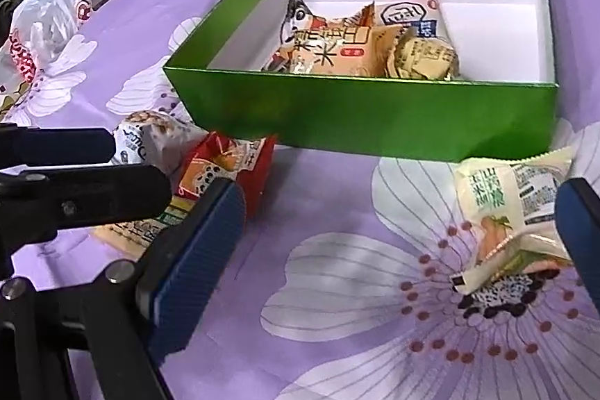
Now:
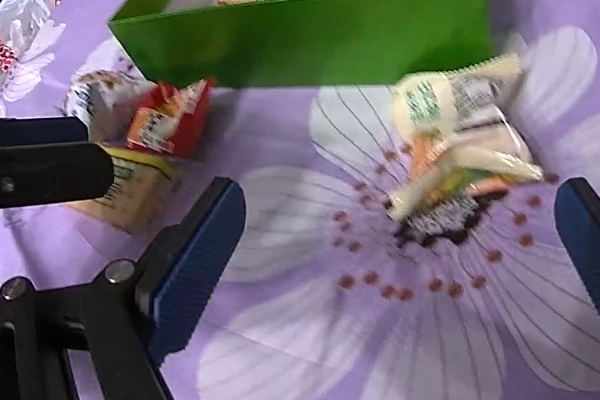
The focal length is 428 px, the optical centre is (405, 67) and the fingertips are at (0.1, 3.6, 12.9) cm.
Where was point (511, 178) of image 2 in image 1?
[564, 261]
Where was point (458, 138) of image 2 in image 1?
[526, 228]
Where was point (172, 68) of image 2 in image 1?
[228, 119]
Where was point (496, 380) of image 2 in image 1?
out of view
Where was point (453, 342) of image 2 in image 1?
[508, 399]
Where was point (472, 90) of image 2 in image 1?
[538, 184]
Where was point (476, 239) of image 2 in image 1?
[531, 312]
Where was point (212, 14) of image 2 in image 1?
[280, 79]
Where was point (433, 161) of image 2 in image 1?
[502, 247]
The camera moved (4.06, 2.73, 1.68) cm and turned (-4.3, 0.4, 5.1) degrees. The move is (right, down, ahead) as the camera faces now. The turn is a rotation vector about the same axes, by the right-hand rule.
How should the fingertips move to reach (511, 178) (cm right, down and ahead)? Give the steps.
Same point in image 1: (564, 261)
Lens distortion: too large to triangulate
Depth ≈ 18.4 cm
Right of the camera ≈ 4.8 cm
Down from the camera ≈ 5.0 cm
From the fingertips = (right, down, depth) - fingertips = (4.8, 5.0, 18.4) - (0.1, 3.6, 12.9) = (4.7, 1.4, 5.5) cm
Is that point where the fingertips would close? no
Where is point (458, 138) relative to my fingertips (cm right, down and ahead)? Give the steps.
Same point in image 1: (526, 228)
Lens distortion: too large to triangulate
Depth ≈ 17.6 cm
Right of the camera = (x - centre x) · depth / focal length = (458 - 405) · 17.6 / 428 = 2.2 cm
Down from the camera = (y - centre y) · depth / focal length = (138 - 67) · 17.6 / 428 = 2.9 cm
From the fingertips = (right, down, depth) - fingertips = (2.2, 2.9, 17.6) - (0.1, 3.6, 12.9) = (2.1, -0.7, 4.7) cm
Is that point where the fingertips would close? no
